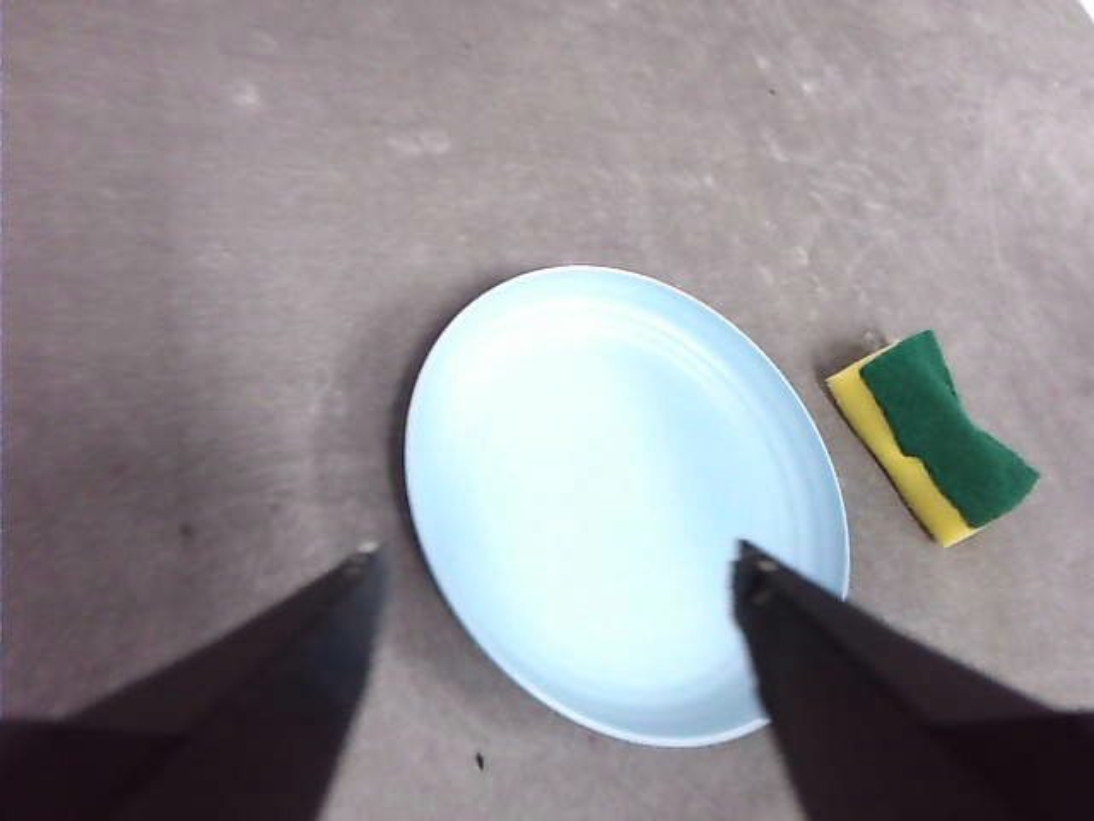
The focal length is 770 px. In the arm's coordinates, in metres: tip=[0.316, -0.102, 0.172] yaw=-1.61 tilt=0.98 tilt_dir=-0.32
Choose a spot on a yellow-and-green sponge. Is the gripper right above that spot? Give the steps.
Yellow-and-green sponge: pixel (954, 474)
Spot straight below the gripper: (374, 731)
Gap right in the image ≈ 0.279 m
Gap up in the image ≈ 0.139 m
Image right, in the arm's axes = (cos(yaw), sin(yaw)) = (cos(-1.61), sin(-1.61)) = (-0.039, -0.999)
Image up, in the arm's axes = (-sin(yaw), cos(yaw)) = (0.999, -0.039)
Move = gap right * image right + gap up * image up = 0.279 * (-0.039, -0.999) + 0.139 * (0.999, -0.039) = (0.128, -0.284) m
New position = tip + move = (0.316, -0.102) + (0.128, -0.284) = (0.444, -0.386) m
Distance to move = sqrt(0.128^2 + (-0.284)^2) = 0.312 m
Lined up (within 0.02 m)? 0.312 >= 0.02, so no
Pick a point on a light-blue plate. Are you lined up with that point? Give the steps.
Light-blue plate: pixel (602, 435)
Spot straight below the gripper: (374, 731)
Gap right in the image ≈ 0.084 m
Gap up in the image ≈ 0.128 m
Image right, in the arm's axes = (cos(yaw), sin(yaw)) = (cos(-1.61), sin(-1.61)) = (-0.039, -0.999)
Image up, in the arm's axes = (-sin(yaw), cos(yaw)) = (0.999, -0.039)
Move = gap right * image right + gap up * image up = 0.084 * (-0.039, -0.999) + 0.128 * (0.999, -0.039) = (0.125, -0.089) m
New position = tip + move = (0.316, -0.102) + (0.125, -0.089) = (0.441, -0.191) m
Distance to move = sqrt(0.125^2 + (-0.089)^2) = 0.153 m
Lined up (within 0.02 m)? 0.153 >= 0.02, so no
